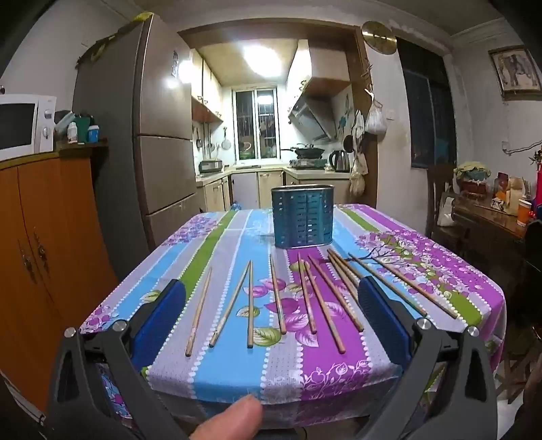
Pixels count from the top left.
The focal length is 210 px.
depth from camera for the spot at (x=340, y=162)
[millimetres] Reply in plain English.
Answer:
Looks like 1652 mm.
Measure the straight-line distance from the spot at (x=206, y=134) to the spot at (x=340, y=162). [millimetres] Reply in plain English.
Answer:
About 2120 mm, straight-line.
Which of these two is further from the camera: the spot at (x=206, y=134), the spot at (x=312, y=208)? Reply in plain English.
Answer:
The spot at (x=206, y=134) is the farther one.
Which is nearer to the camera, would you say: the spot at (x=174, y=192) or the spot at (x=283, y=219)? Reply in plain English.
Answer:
Going with the spot at (x=283, y=219).
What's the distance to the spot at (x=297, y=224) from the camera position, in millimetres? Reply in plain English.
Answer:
It's roughly 437 mm from the lens.
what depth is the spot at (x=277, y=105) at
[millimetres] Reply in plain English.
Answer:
Estimated at 3250 mm.
